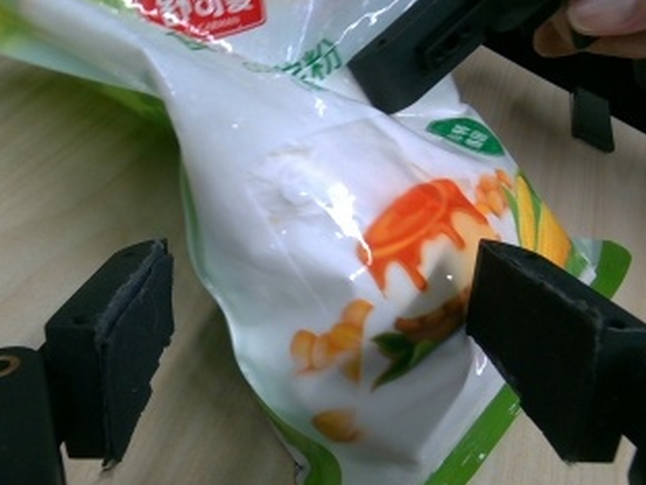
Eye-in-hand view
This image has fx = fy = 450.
the point at 497,54 distance from viewpoint ... 26.0 centimeters
range offset the point at 170,179 behind the point at 249,301 ... 6.4 centimeters
the point at 295,258 camera depth ... 8.2 centimeters
the point at 280,328 observed depth ... 9.1 centimeters
depth reading for the point at 324,264 ... 8.2 centimeters
